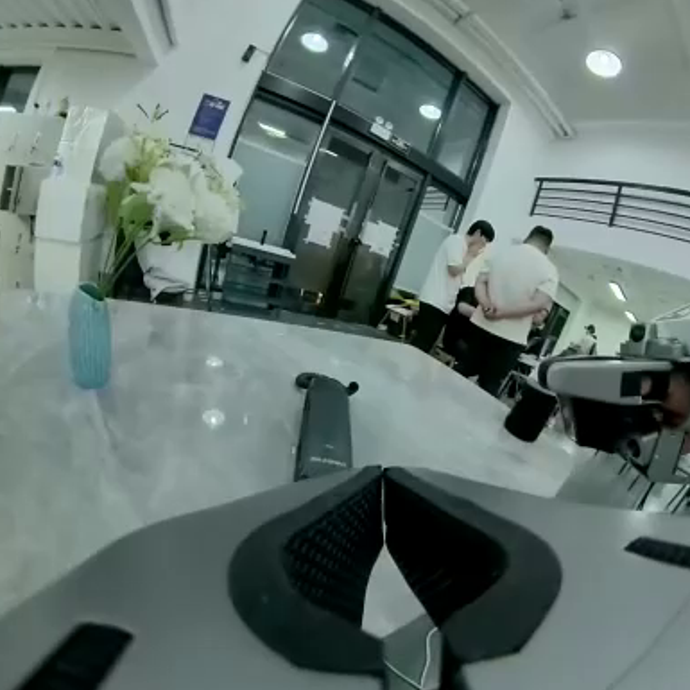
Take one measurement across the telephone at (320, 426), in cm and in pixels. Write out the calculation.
Actual span ≈ 5.4 cm
Endpoints: (299, 426), (349, 427)
Apparent span = √((349 - 299)² + (427 - 426)²) = 50 px
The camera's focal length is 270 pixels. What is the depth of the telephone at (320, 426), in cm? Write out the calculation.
Depth = focal length · actual span / apparent span = 270 · 5.4 / 50 = 29.2 cm
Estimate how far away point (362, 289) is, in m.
3.67
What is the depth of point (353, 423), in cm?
38.8
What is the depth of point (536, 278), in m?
1.49
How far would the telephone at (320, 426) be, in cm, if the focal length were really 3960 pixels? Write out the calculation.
Depth = focal length · actual span / apparent span = 3960 · 5.4 / 50 = 427.7 cm
